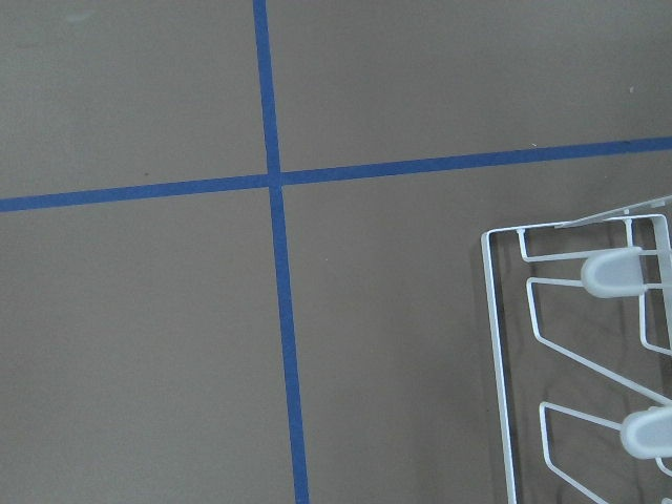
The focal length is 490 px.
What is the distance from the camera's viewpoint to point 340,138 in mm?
370

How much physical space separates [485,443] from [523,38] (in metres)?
0.306

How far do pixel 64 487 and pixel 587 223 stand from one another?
43.2 centimetres

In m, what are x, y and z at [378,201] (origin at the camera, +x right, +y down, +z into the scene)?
(0.032, -0.040, 0.367)

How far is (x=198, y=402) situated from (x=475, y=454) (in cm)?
20.5

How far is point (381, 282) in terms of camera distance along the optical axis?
0.363 m

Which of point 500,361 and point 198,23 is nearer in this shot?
point 500,361

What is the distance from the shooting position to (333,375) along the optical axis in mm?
359

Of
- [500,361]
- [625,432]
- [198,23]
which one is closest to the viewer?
[625,432]

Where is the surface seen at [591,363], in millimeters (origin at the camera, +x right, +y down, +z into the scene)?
(169, 73, 321)

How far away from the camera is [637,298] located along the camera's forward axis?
358 millimetres

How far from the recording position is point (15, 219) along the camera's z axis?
0.371 metres

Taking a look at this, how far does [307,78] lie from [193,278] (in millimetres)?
175

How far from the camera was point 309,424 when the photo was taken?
1.173 ft

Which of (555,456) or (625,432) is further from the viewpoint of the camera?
(555,456)

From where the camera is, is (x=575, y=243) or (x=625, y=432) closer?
(x=625, y=432)

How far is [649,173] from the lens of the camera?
1.198 feet

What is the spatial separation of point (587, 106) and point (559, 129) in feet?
0.093

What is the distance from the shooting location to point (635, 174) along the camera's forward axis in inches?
14.39

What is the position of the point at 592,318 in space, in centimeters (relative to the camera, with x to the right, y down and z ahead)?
(18.9, 4.8, 35.8)

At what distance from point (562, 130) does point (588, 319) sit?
143mm

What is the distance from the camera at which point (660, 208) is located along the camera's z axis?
364 mm

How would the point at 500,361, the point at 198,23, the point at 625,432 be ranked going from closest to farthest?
the point at 625,432 < the point at 500,361 < the point at 198,23
